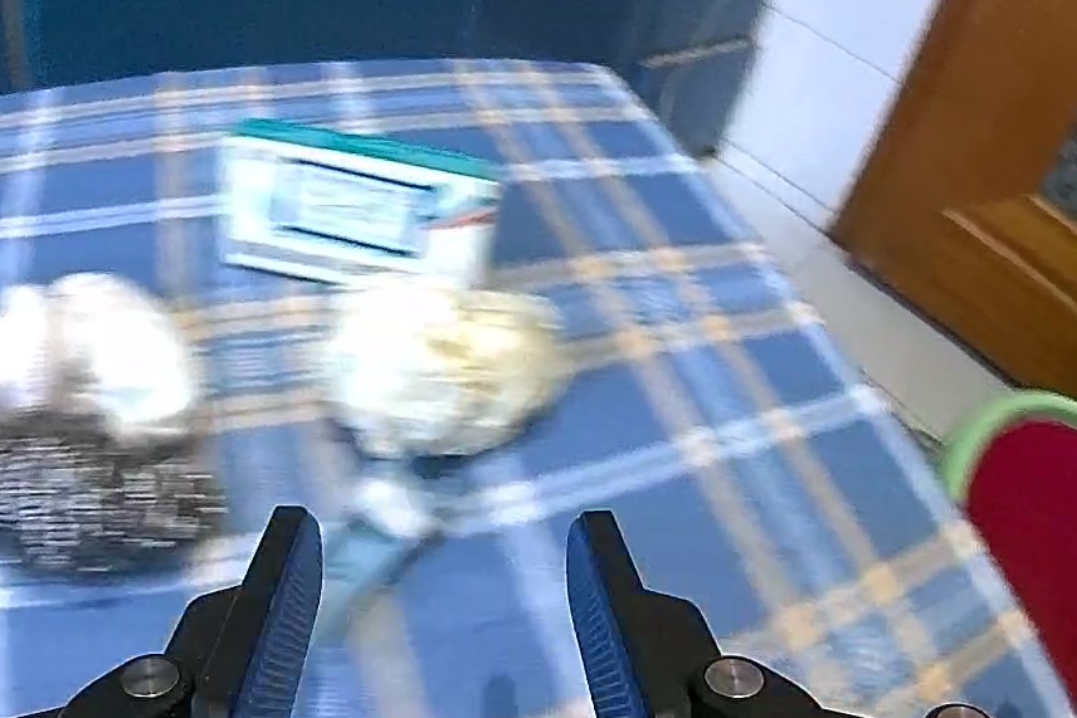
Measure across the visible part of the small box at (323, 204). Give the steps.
True size ≈ 9.2 cm
Opposite edges: (223, 189), (493, 231)
Size in pixels = √((493 − 223)² + (231 − 189)²) = 273 px
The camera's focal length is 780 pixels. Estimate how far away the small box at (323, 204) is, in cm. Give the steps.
Depth = focal length × true size ÷ size in pixels = 780 × 9.2 ÷ 273 = 26.3 cm
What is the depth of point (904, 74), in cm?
111.1
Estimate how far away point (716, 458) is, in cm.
23.9
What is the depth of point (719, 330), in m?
0.283
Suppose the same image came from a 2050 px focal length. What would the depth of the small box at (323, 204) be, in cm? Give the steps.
Depth = focal length × true size ÷ size in pixels = 2050 × 9.2 ÷ 273 = 69.1 cm
